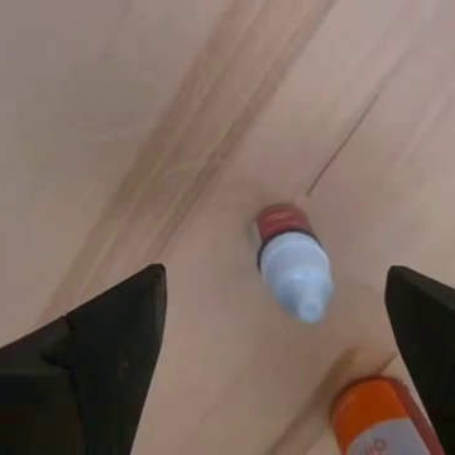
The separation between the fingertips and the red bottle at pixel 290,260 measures 1 cm.
